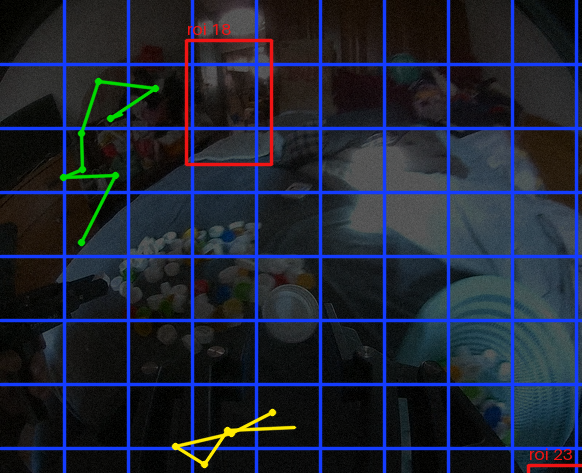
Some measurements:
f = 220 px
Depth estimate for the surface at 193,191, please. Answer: 66.1cm
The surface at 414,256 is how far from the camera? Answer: 42.2cm
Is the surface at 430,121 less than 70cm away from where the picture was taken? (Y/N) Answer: N
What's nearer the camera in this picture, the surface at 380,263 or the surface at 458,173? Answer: The surface at 380,263
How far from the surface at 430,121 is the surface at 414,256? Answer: 140.9cm
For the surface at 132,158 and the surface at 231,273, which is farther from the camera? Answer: The surface at 132,158
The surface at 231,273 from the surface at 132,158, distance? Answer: 142.8cm
